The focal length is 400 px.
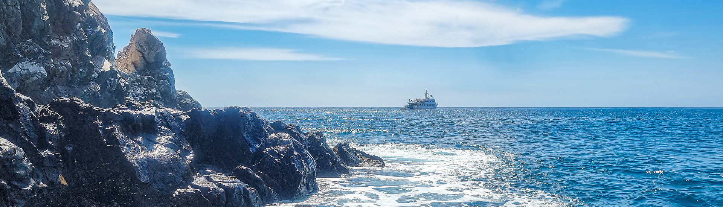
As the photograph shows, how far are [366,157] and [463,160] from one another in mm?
6481

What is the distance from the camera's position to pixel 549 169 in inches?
868

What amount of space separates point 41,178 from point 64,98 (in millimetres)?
2984

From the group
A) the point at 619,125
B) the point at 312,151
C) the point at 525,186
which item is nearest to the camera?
the point at 525,186

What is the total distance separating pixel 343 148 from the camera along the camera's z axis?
24.2 meters

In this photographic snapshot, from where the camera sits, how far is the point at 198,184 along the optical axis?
40.7ft

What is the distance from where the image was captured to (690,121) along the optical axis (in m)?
72.7

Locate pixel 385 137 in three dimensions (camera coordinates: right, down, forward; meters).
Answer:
(2.54, 3.62, 42.84)

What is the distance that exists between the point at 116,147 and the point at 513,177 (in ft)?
56.2

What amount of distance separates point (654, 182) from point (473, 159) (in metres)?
10.3

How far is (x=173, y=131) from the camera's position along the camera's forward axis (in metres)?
14.2

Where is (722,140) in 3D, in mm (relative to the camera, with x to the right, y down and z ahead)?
(31464, 3230, 35125)

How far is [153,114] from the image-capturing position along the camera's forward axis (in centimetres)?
1389

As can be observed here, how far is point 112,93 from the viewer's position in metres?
28.4

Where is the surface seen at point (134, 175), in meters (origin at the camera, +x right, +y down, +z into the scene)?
(-6.57, 2.08, 11.69)

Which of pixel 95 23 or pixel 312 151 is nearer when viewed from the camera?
pixel 312 151

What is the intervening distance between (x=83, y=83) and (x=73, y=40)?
295 cm

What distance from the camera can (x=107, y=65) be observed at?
1101 inches

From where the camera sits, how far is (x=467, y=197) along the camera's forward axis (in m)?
15.8

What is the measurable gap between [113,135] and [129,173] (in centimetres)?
137

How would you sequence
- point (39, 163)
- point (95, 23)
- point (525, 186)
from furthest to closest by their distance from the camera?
point (95, 23), point (525, 186), point (39, 163)

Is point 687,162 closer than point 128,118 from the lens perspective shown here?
No

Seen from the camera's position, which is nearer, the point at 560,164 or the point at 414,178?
the point at 414,178
